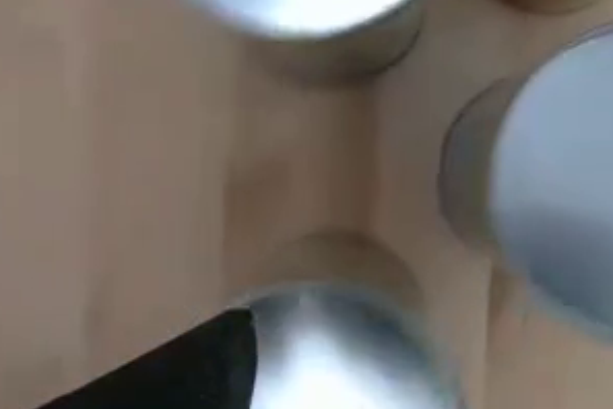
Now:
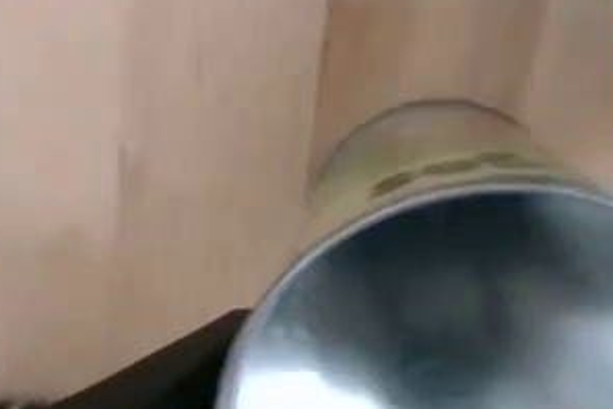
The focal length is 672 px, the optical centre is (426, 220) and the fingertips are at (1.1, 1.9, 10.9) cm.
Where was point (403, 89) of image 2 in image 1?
[285, 234]
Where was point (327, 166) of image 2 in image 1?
[236, 293]
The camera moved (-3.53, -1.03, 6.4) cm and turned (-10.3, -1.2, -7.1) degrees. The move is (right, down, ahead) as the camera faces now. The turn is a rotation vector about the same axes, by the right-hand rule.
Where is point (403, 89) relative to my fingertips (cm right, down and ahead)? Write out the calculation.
Match in image 1: (285, 234)
Lens distortion: small
With the camera's turn undone = (285, 234) rotated by (10.3, 1.2, 7.1) degrees = (305, 96)
Disparity in x = 305 - 403 = -98 px
Pixels from centre = 305 - 426 = -121 px
Depth = (focal length × move right - pixels from centre × move ahead) / disparity = (672 × (-3.53) - (-121) × 6.4) / (-98) = (-2372.16 - (-774.4)) / (-98) = -1597.76 / (-98) = 16.3 cm
Right of the camera = (x - centre x) × depth / focal length = (403 - 426) × 16.3 / 672 = -0.6 cm
Down from the camera = (y - centre y) × depth / focal length = (89 - 220) × 16.3 / 672 = -3.2 cm
From the fingertips = (right, down, depth) - fingertips = (-0.6, -3.2, 16.3) - (1.1, 1.9, 10.9) = (-1.7, -5.1, 5.4) cm
If I closed now, would that point be between the fingertips? no
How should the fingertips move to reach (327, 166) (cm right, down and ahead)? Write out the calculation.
Match in image 1: (236, 293)
Lens distortion: small
With the camera's turn undone = (236, 293) rotated by (10.3, 1.2, 7.1) degrees = (251, 149)
Disparity in x = 251 - 327 = -76 px
Pixels from centre = 251 - 426 = -175 px
Depth = (focal length × move right - pixels from centre × move ahead) / disparity = (672 × (-3.53) - (-175) × 6.4) / (-76) = (-2372.16 - (-1120)) / (-76) = -1252.16 / (-76) = 16.5 cm
Right of the camera = (x - centre x) × depth / focal length = (327 - 426) × 16.5 / 672 = -2.4 cm
Down from the camera = (y - centre y) × depth / focal length = (166 - 220) × 16.5 / 672 = -1.3 cm
From the fingertips = (right, down, depth) - fingertips = (-2.4, -1.3, 16.5) - (1.1, 1.9, 10.9) = (-3.5, -3.2, 5.6) cm
If I closed now, would that point be between the fingertips? no
